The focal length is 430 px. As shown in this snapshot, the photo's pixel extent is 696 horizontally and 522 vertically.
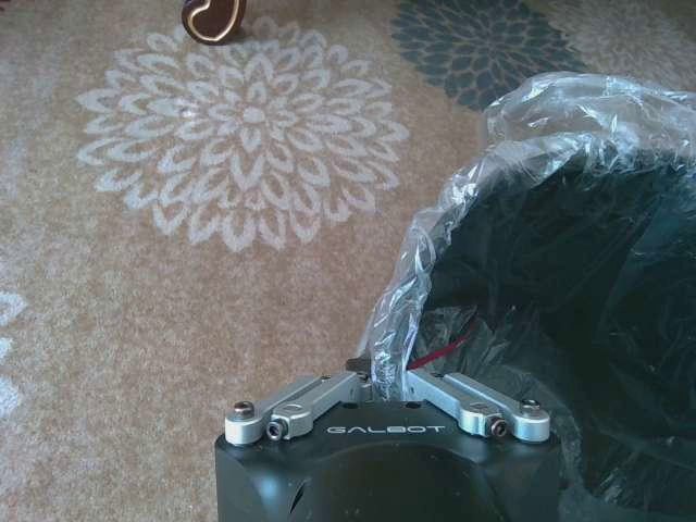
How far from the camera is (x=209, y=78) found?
0.627 meters

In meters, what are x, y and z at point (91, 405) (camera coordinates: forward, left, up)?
(0.411, 0.250, -0.133)

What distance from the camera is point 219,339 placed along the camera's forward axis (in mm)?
461

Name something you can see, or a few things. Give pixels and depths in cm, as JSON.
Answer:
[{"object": "plastic liner", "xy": [435, 233], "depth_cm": 17.1}]

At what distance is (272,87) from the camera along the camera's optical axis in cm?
64.2

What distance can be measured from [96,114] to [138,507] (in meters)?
0.479

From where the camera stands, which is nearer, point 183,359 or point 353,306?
point 183,359

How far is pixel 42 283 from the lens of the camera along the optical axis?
0.454m

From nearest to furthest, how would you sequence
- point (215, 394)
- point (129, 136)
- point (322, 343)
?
point (215, 394)
point (322, 343)
point (129, 136)

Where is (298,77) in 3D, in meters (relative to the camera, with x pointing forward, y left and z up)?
(0.661, 0.080, 0.294)

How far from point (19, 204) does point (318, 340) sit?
37.8 centimetres

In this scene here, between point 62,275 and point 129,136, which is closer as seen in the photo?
point 62,275

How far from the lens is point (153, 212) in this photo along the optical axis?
514 mm

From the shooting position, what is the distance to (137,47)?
63.0 centimetres

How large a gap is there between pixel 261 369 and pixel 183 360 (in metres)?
0.081

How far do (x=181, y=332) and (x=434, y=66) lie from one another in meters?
0.593

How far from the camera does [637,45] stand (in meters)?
0.875

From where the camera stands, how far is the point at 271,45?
683 millimetres
